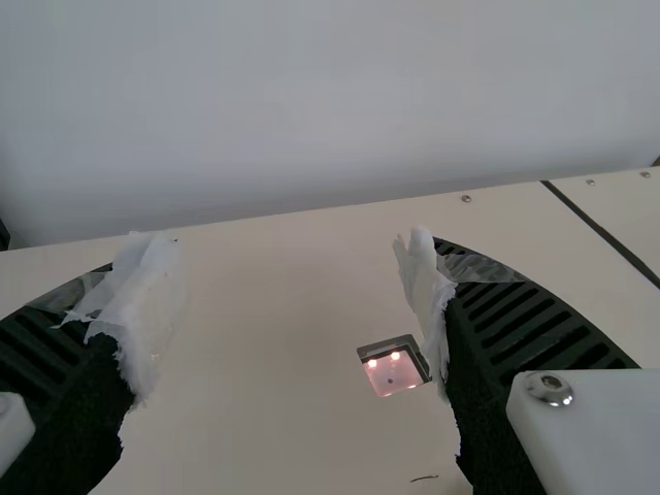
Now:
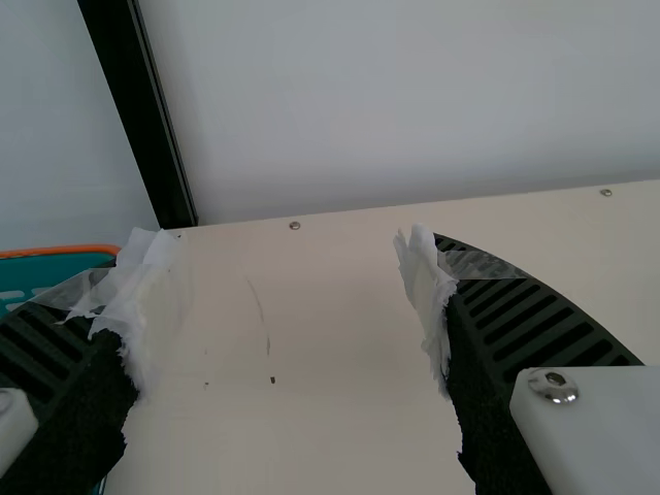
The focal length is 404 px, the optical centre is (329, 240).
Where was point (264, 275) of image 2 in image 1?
hidden
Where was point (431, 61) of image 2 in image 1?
[281, 59]
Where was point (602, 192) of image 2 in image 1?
[463, 198]
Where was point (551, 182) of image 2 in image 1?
[418, 185]
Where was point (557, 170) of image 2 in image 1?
[423, 174]
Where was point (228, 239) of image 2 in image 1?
[43, 266]
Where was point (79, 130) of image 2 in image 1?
out of view
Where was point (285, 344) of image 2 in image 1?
hidden
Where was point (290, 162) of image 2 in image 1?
[125, 169]
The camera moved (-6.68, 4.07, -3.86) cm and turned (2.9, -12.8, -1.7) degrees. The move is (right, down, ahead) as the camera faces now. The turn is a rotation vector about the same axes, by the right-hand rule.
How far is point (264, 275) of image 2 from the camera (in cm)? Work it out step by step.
Same point in image 1: hidden, so can't triangulate
Estimated depth ≈ 43.7 cm
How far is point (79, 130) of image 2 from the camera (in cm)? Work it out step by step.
Same point in image 1: out of view, so can't triangulate
Estimated depth ≈ 44.9 cm
